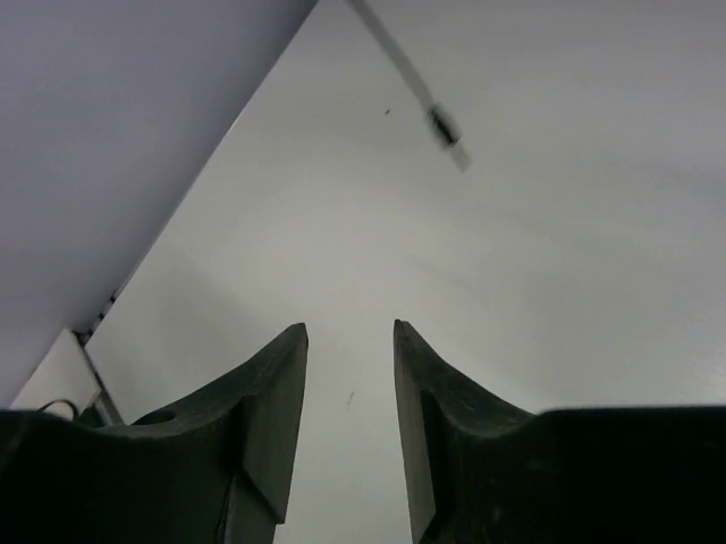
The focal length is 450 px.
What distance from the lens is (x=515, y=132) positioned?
1.198 ft

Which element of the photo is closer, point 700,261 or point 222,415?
point 222,415

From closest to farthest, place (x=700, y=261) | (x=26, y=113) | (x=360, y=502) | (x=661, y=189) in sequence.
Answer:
(x=700, y=261)
(x=661, y=189)
(x=360, y=502)
(x=26, y=113)

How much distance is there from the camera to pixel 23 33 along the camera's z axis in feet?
1.719

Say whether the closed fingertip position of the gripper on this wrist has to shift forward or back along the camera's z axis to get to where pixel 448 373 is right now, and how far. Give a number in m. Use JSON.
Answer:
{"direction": "back", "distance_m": 0.051}

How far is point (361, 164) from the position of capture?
45.2 centimetres

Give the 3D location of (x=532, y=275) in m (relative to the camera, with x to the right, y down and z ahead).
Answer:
(0.115, 0.000, 0.308)

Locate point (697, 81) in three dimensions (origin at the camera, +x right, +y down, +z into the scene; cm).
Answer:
(22.4, -13.1, 30.0)

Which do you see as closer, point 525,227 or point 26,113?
point 525,227

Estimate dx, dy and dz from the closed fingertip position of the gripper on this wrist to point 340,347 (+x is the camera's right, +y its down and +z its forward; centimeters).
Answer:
(-1.5, 4.1, 22.6)

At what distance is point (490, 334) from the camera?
0.308 meters

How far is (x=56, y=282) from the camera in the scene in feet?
2.114

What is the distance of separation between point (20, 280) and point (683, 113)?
2.526ft

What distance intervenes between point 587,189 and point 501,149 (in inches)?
3.22

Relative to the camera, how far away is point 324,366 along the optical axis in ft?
1.233

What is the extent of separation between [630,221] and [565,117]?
0.106m

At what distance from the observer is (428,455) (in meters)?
0.069

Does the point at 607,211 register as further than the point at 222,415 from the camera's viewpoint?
Yes

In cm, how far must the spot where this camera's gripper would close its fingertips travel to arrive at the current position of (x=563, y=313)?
19.1

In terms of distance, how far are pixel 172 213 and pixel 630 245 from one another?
2.068 feet

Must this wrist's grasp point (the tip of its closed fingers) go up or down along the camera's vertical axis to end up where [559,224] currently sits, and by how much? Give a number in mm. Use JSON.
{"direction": "up", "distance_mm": 54}

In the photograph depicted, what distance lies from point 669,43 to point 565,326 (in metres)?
0.226

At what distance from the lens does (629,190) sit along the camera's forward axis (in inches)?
11.62

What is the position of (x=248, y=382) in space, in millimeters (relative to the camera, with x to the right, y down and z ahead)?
(-24, 22, 93)

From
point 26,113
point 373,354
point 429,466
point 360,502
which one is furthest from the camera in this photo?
point 26,113

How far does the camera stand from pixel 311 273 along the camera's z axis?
429mm

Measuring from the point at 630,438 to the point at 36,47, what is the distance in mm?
713
